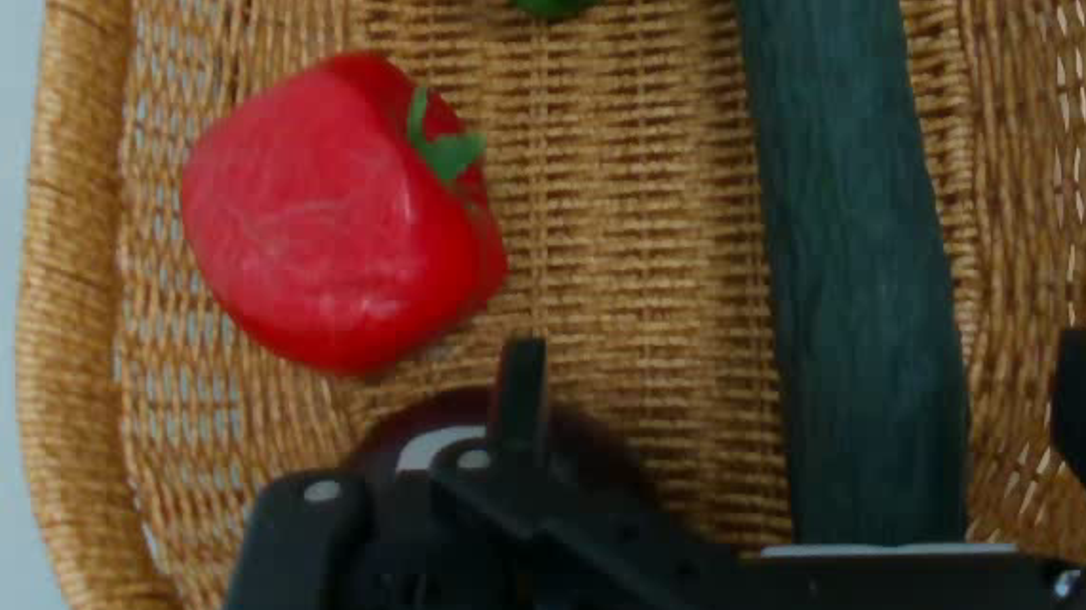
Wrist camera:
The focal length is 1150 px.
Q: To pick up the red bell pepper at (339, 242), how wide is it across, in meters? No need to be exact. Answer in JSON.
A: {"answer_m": 0.08}
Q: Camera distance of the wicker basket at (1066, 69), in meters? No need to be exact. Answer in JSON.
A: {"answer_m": 0.26}
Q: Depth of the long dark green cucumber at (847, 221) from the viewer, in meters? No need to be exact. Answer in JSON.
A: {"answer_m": 0.22}
